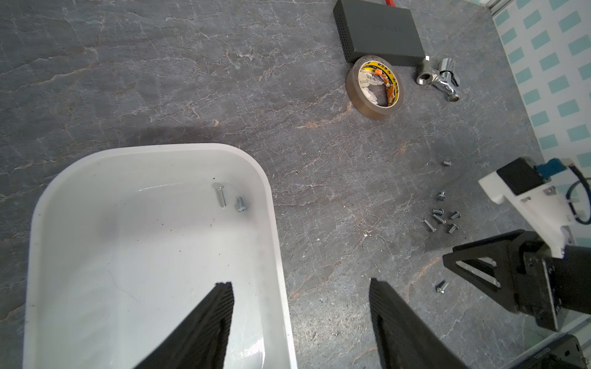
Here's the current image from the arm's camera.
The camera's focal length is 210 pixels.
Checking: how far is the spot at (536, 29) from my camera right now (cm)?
53.2 cm.

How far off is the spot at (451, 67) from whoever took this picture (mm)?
395 mm.

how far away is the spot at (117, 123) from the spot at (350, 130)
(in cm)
29.2 cm.

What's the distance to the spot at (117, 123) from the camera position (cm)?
22.1 cm.

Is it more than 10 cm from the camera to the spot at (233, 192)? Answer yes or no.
Yes.

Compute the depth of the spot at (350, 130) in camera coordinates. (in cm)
31.8 cm.

